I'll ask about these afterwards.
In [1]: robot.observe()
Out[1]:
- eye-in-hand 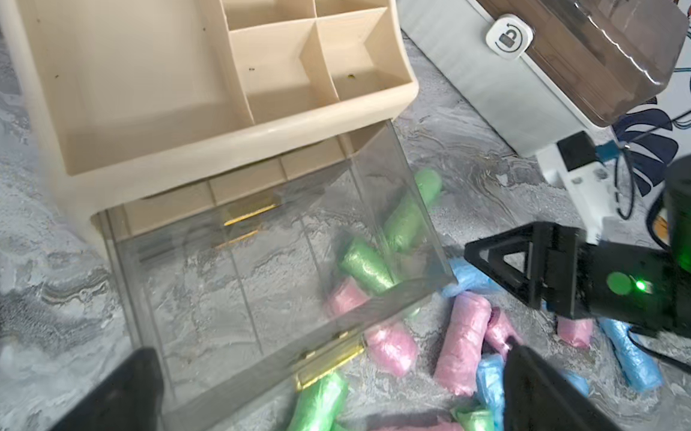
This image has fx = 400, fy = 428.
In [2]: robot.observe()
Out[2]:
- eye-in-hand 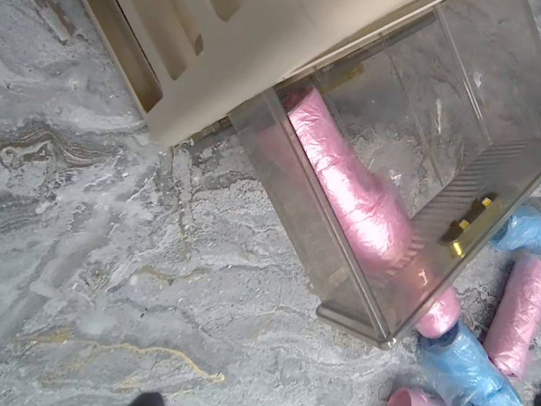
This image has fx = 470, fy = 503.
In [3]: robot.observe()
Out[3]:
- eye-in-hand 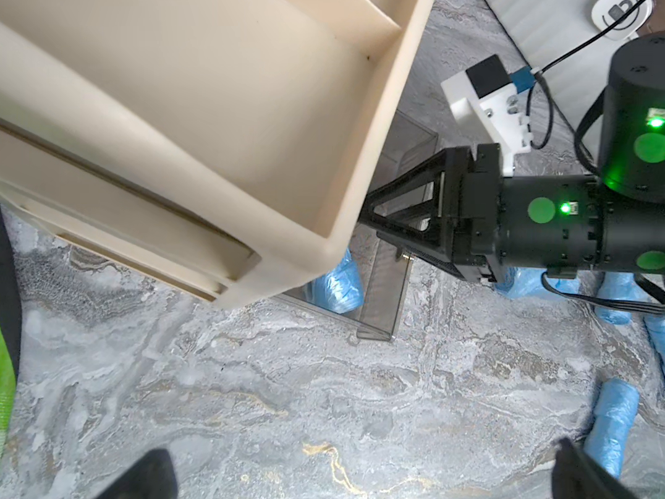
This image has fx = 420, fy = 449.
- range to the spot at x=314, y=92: 163mm.
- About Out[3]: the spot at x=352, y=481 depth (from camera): 373mm.
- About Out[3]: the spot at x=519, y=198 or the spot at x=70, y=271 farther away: The spot at x=70, y=271.
